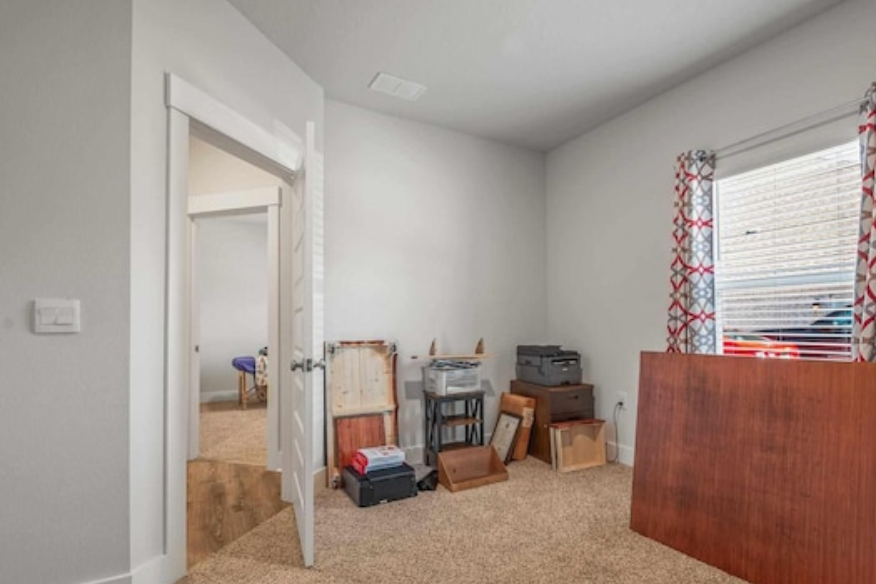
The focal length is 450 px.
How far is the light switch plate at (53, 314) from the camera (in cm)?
153.5
